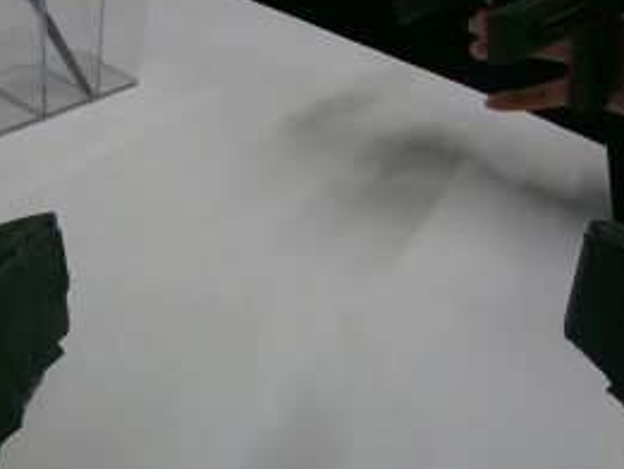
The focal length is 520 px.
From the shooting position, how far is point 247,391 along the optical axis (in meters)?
0.187

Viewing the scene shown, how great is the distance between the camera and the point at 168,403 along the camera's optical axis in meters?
0.174

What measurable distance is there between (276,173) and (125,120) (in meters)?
0.097

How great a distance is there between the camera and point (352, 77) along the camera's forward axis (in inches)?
18.13

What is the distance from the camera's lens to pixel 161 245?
0.758ft

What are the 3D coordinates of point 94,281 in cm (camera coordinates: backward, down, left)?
(-20.4, 1.9, 8.8)

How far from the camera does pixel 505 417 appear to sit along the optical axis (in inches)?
8.46

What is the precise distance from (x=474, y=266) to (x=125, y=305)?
185mm

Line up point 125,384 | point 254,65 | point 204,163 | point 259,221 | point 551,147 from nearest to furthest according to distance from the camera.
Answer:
1. point 125,384
2. point 259,221
3. point 204,163
4. point 254,65
5. point 551,147

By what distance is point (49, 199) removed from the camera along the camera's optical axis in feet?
0.761

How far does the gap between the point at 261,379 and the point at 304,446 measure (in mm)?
28

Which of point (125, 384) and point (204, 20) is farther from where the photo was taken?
point (204, 20)

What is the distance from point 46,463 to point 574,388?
0.702 ft

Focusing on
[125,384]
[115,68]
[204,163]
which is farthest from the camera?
[115,68]

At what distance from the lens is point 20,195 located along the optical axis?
0.228m

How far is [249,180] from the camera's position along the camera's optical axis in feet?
0.955

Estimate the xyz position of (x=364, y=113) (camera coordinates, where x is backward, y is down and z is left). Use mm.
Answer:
(-407, -94, -40)

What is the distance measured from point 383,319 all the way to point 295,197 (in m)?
0.090

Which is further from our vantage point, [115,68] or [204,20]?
[204,20]

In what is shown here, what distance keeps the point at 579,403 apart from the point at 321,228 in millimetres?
139

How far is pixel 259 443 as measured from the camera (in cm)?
17.3

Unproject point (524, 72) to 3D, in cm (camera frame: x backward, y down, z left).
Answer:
(-54.4, -16.6, -21.6)

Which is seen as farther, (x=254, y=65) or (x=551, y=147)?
(x=551, y=147)
